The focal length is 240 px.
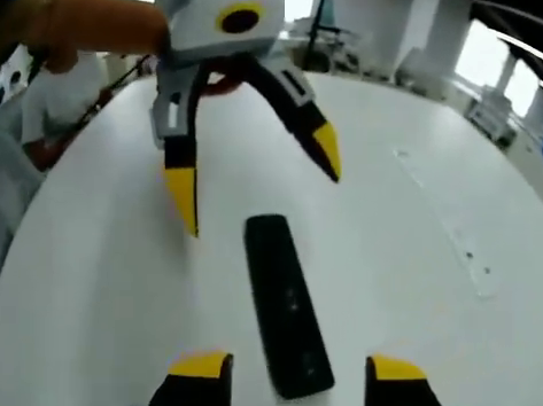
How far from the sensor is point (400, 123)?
46.6 cm

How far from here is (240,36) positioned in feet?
0.44

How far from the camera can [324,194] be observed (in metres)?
0.26

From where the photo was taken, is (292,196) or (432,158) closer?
(292,196)

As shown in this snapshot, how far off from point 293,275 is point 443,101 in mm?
3377

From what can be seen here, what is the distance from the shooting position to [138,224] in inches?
8.57

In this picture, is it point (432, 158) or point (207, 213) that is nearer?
point (207, 213)

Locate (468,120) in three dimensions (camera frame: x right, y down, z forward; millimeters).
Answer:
(2232, -1076, 2032)

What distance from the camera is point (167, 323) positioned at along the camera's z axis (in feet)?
0.50

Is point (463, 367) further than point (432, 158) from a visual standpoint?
No

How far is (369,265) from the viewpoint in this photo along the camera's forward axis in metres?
0.20

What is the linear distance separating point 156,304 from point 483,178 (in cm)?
59.1

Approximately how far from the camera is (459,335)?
0.486ft

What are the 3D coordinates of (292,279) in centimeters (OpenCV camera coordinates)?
(1.5, 5.7, 17.5)

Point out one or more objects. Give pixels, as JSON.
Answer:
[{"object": "table", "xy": [87, 288]}]

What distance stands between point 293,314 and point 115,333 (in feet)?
0.46

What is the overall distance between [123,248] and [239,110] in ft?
1.00

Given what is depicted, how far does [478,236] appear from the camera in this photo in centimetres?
24.2
